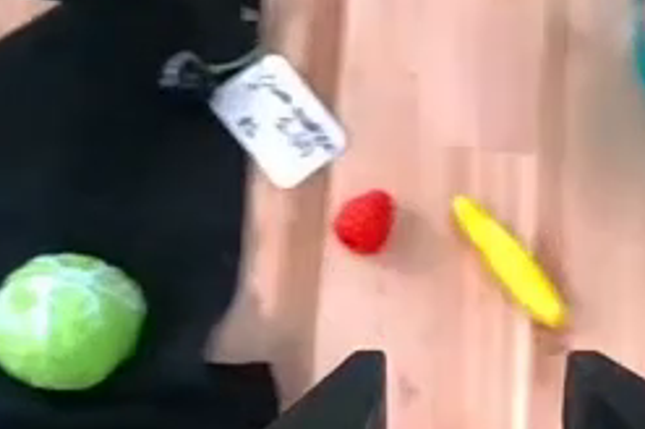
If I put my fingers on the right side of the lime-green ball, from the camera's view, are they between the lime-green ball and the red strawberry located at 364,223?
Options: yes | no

yes

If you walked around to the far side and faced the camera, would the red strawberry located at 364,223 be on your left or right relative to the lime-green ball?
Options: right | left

left

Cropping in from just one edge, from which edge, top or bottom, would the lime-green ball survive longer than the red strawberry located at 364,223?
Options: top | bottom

top

